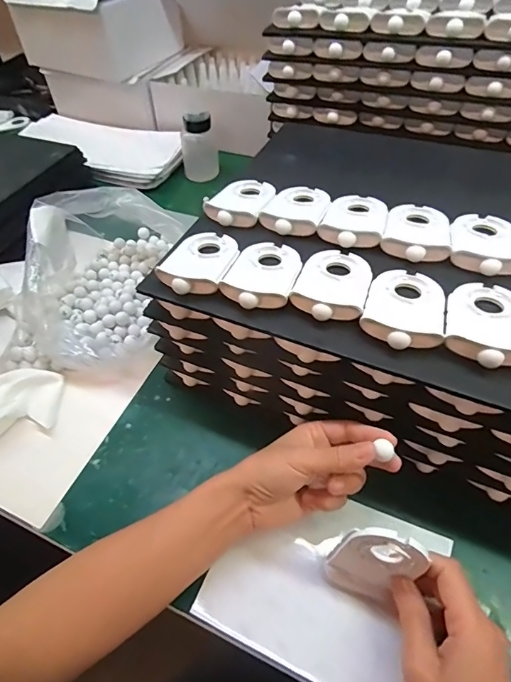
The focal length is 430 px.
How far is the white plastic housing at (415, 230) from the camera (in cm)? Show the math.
Opposite edges: (379, 243), (450, 243)
Actual size ≈ 6.6 cm
Size in pixels = 450 - 379 = 71 px
Distance from the camera = focal length * actual size / size in pixels = 430 * 6.6 / 71 = 40.0 cm
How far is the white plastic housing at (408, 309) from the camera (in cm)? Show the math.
Opposite edges: (359, 318), (444, 318)
Actual size ≈ 6.7 cm
Size in pixels = 444 - 359 = 85 px
Distance from the camera = focal length * actual size / size in pixels = 430 * 6.7 / 85 = 33.9 cm
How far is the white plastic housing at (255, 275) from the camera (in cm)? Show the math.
Opposite edges: (221, 279), (296, 279)
Actual size ≈ 6.5 cm
Size in pixels = 296 - 221 = 75 px
Distance from the camera = focal length * actual size / size in pixels = 430 * 6.5 / 75 = 37.3 cm
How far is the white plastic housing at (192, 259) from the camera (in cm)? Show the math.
Opposite edges: (156, 267), (231, 266)
Actual size ≈ 6.8 cm
Size in pixels = sqrt((231 - 156)^2 + (267 - 266)^2) = 75 px
Distance from the camera = focal length * actual size / size in pixels = 430 * 6.8 / 75 = 39.0 cm
